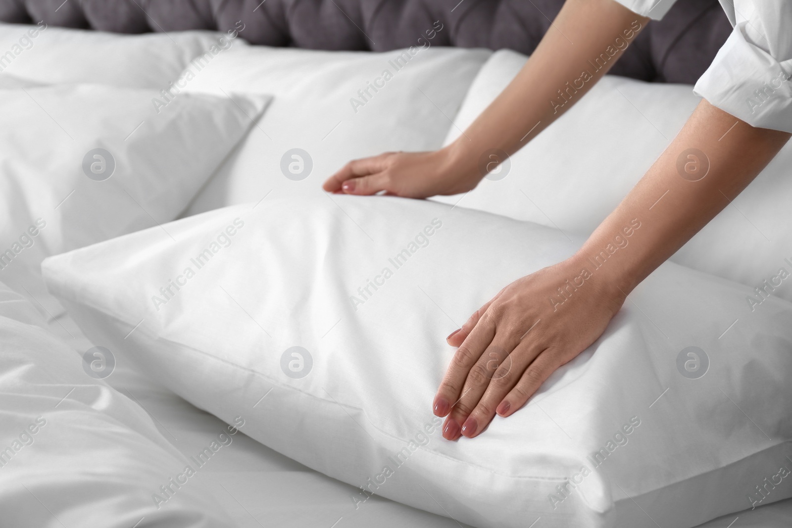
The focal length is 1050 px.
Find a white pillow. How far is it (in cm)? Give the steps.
Pixel: (331, 113)
Edge pixels: (191, 206), (488, 56)
Size in the image = sqrt((488 - 191)**2 + (206 - 56)**2) = 333 px
Physical size ~ 50.0 cm
Depth = focal length * physical size / size in the image = 1050 * 50.0 / 333 = 157.7 cm
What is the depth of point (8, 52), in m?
2.019
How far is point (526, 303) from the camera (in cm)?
93.9
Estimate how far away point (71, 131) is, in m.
1.476
